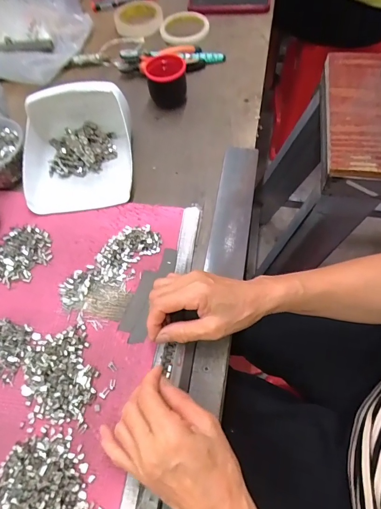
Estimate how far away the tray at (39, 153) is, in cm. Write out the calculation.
Endpoints: (77, 81), (77, 211)
True size: about 18.5 cm
Apparent size = 211 - 81 = 130 px
Focal length: about 340 px
Distance = focal length * true size / apparent size = 340 * 18.5 / 130 = 48.4 cm
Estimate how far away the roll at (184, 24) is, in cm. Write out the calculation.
Endpoints: (159, 28), (209, 28)
True size: about 10.1 cm
Apparent size = 209 - 159 = 50 px
Distance = focal length * true size / apparent size = 340 * 10.1 / 50 = 68.7 cm
